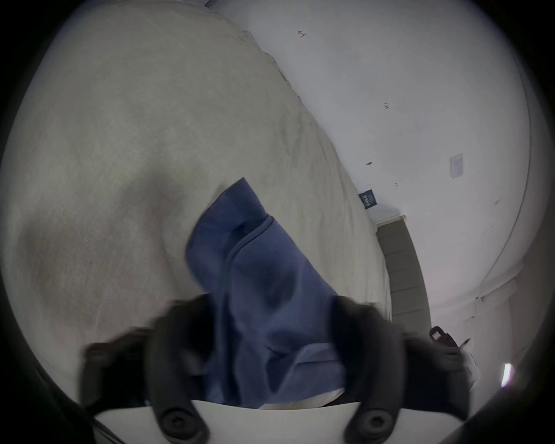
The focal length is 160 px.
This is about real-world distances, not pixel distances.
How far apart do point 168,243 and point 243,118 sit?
18.8 cm

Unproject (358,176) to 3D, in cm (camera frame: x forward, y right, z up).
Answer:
(111.8, 61.2, 34.8)

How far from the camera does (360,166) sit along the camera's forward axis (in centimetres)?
106.0

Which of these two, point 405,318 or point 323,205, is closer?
point 323,205

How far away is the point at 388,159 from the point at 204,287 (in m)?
1.304

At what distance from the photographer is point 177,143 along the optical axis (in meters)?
0.107

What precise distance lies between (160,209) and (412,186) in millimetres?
1545

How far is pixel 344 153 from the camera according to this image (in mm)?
1017

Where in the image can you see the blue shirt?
(255, 270)

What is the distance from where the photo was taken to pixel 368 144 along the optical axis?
3.039ft

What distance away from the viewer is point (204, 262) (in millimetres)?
104

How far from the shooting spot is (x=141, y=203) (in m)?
0.078

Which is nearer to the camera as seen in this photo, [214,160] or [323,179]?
[214,160]

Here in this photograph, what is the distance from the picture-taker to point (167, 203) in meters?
0.093

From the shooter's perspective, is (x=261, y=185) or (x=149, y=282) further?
(x=261, y=185)

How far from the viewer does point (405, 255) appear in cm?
95.7

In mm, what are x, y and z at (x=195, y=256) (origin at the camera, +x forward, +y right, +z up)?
(100, -55, -22)

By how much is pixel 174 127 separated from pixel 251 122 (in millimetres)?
127
